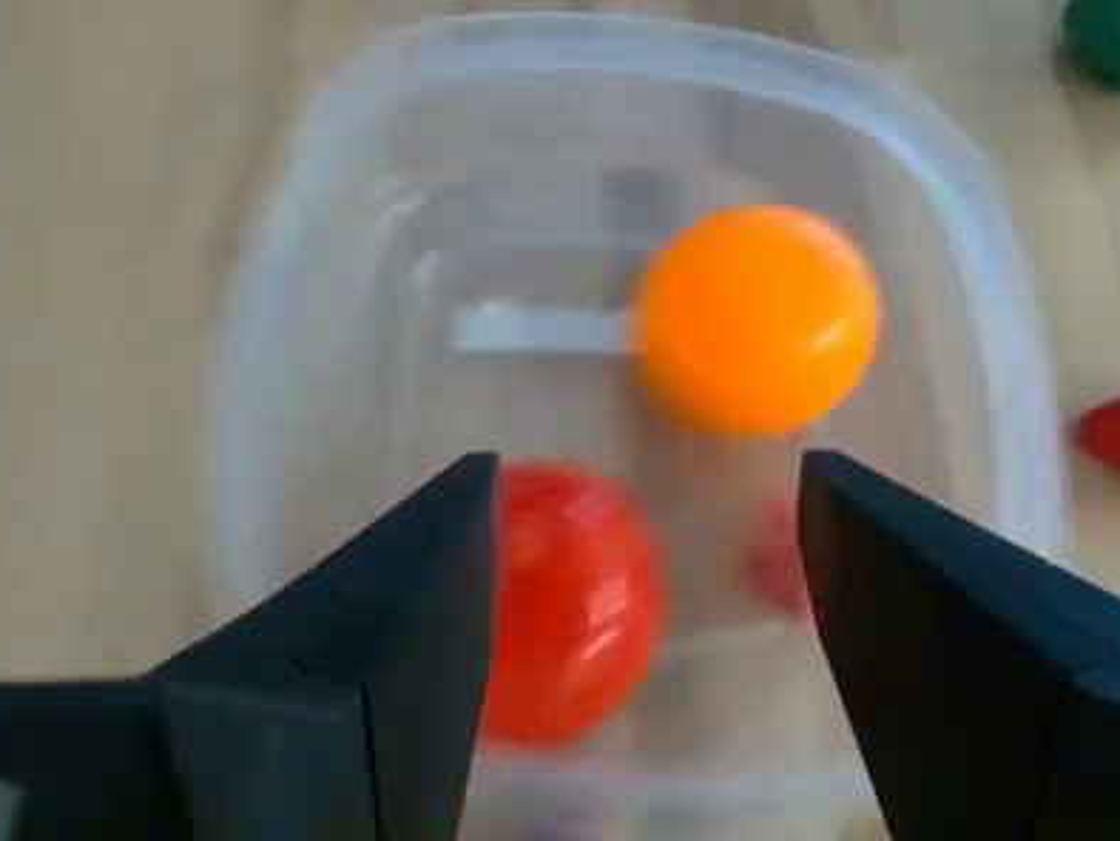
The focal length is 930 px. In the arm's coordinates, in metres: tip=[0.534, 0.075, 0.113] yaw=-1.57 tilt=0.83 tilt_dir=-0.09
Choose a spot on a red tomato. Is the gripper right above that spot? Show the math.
Red tomato: at (564, 600)
Going straight down, the gripper lands at: (596, 600)
Gap right in the image ≈ -0.006 m
Gap up in the image ≈ 0.000 m
Image right, in the arm's axes = (cos(yaw), sin(yaw)) = (cos(-1.57), sin(-1.57)) = (0.001, -1.000)
Image up, in the arm's axes = (-sin(yaw), cos(yaw)) = (1.000, 0.001)
Move = gap right * image right + gap up * image up = -0.006 * (0.001, -1.000) + 0.000 * (1.000, 0.001) = (0.000, 0.006) m
New position = tip + move = (0.534, 0.075) + (0.000, 0.006) = (0.534, 0.081) m
Length of the move = sqrt(0.000^2 + 0.006^2) = 0.006 m
Lined up (within 0.02 m)? 0.006 < 0.02, so yes
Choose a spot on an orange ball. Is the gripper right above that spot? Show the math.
Orange ball: at (757, 322)
Going straight down, the gripper lands at: (596, 600)
Gap right in the image ≈ 0.036 m
Gap up in the image ≈ 0.060 m
Image right, in the arm's axes = (cos(yaw), sin(yaw)) = (cos(-1.57), sin(-1.57)) = (0.001, -1.000)
Image up, in the arm's axes = (-sin(yaw), cos(yaw)) = (1.000, 0.001)
Move = gap right * image right + gap up * image up = 0.036 * (0.001, -1.000) + 0.060 * (1.000, 0.001) = (0.060, -0.036) m
New position = tip + move = (0.534, 0.075) + (0.060, -0.036) = (0.594, 0.039) m
Length of the move = sqrt(0.060^2 + (-0.036)^2) = 0.070 m
Lined up (within 0.02 m)? 0.070 >= 0.02, so no
